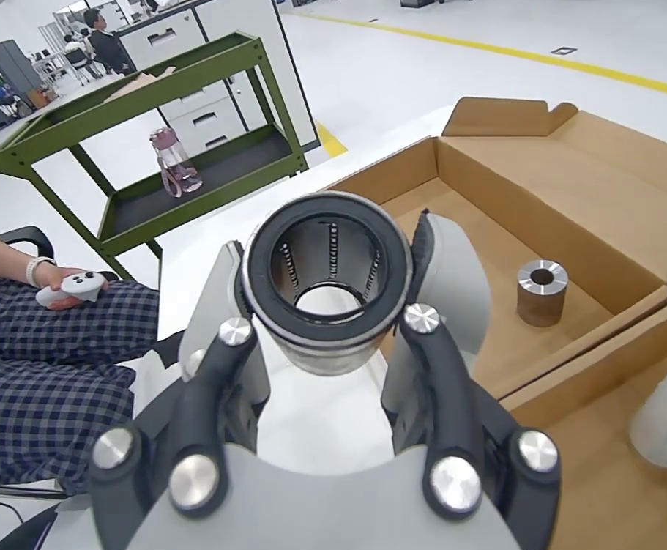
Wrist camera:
> Quick one: depth of the spot at (662,253)?
A: 65.9cm
B: 41.5cm
C: 104.6cm
D: 26.1cm
D: 26.1cm
> hey which is further back, the spot at (597,479) or the spot at (414,151)
A: the spot at (597,479)
B: the spot at (414,151)
B: the spot at (414,151)
> the spot at (362,185) vs the spot at (631,63), which is further away
A: the spot at (362,185)
B: the spot at (631,63)
B: the spot at (631,63)
> What's the distance from my viewpoint to the spot at (475,45)?
A: 135.7cm
B: 242.8cm
B: 242.8cm
> Range to the spot at (640,548)?
A: 20.8cm
B: 11.4cm
A: 20.8cm
> Please determine how far apart the spot at (414,151) and the spot at (640,548) are.
A: 43.1cm
B: 101.1cm
C: 66.0cm
A: 43.1cm
